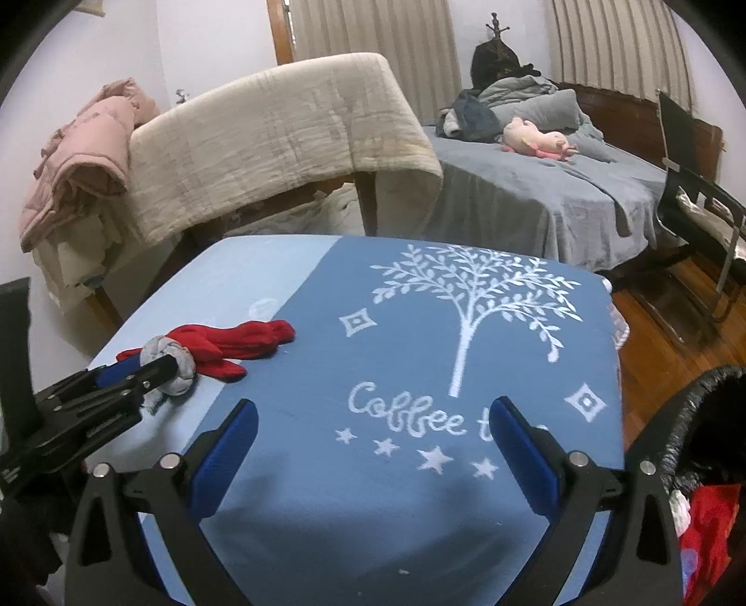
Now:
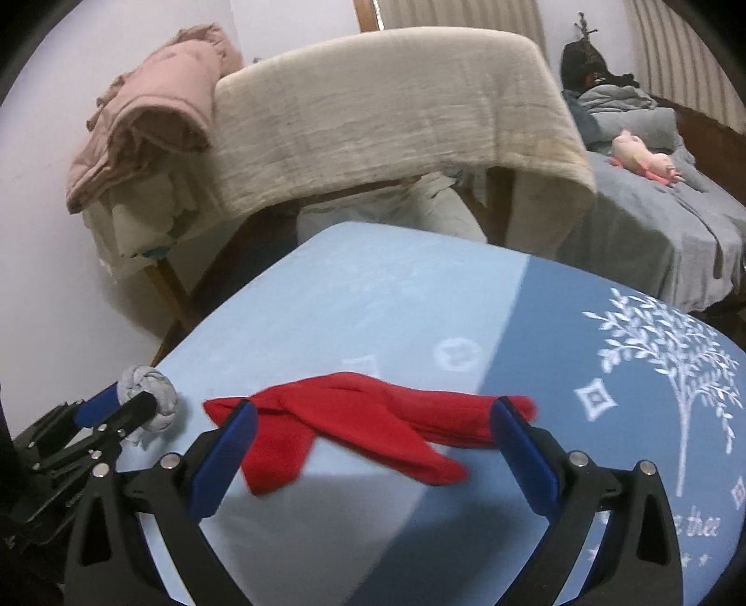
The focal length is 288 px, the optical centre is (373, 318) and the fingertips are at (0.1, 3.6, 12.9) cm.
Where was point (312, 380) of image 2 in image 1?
[172, 331]
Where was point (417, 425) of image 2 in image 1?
[222, 346]
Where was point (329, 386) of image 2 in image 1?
[180, 331]
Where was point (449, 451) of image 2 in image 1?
[241, 362]
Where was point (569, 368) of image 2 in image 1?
[343, 304]
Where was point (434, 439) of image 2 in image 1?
[234, 354]
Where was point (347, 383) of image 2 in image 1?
[188, 328]
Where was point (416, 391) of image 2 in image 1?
[223, 328]
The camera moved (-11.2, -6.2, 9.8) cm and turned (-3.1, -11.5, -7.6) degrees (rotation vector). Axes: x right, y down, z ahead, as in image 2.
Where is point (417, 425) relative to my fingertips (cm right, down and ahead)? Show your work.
Same point in image 1: (222, 346)
Lens distortion: too large to triangulate
Estimated depth ≈ 14.5 cm
Right of the camera ≈ 2.3 cm
Down from the camera ≈ 5.8 cm
Offset = (right, down, depth) − fingertips = (2.3, 5.8, 14.5) − (0.1, 3.6, 12.9) = (2.2, 2.2, 1.6) cm
Between the fingers? no
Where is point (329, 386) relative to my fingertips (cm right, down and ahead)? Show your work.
Same point in image 1: (180, 331)
Lens distortion: significant, but it mostly cancels in the depth
Without the rotation = (180, 331) rotated by (3.1, 11.5, 7.6) degrees = (255, 295)
Parallax in y = 295 − 386 = -91 px
Pixels from centre = 295 − 318 = -23 px
Depth = (focal length × move down − pixels from centre × move ahead) ÷ parallax = (288 × (-6.2) − (-23) × 9.8) ÷ (-91) = (-1785.6 − (-225.4)) ÷ (-91) = -1560.2 ÷ (-91) = 17.1 cm
Right of the camera ≈ -2.7 cm
Down from the camera ≈ 4.2 cm
Offset = (right, down, depth) − fingertips = (-2.7, 4.2, 17.1) − (0.1, 3.6, 12.9) = (-2.8, 0.6, 4.2) cm
Between the fingers? no
